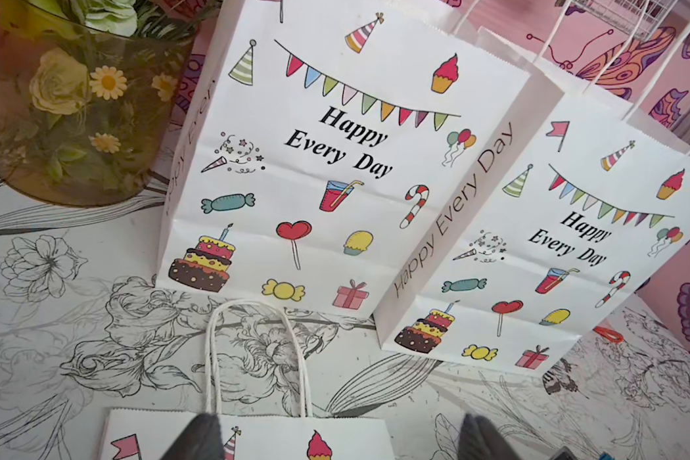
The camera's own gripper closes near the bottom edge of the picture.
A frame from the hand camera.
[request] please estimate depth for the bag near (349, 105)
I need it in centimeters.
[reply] Approximately 31.2 cm.
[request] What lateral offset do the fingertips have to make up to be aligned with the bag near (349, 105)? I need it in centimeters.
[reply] Right 0.3 cm.
